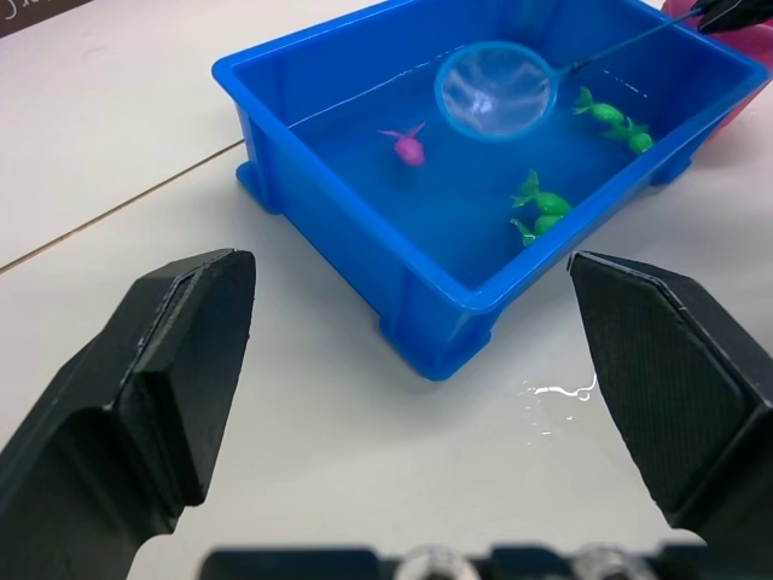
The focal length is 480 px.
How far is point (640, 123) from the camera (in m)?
0.34
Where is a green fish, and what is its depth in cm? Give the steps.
Position in the image: (602, 111)
Endpoints: (577, 100), (622, 120)
Size in the image = sqrt((622 - 577)**2 + (120 - 100)**2) = 49 px
True size ~ 3.6 cm
Distance from the camera = focal length * true size / size in the image = 480 * 3.6 / 49 = 35.3 cm
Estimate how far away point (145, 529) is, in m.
0.07
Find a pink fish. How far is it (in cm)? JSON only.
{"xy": [408, 150], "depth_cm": 28.7}
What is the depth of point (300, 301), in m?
0.26
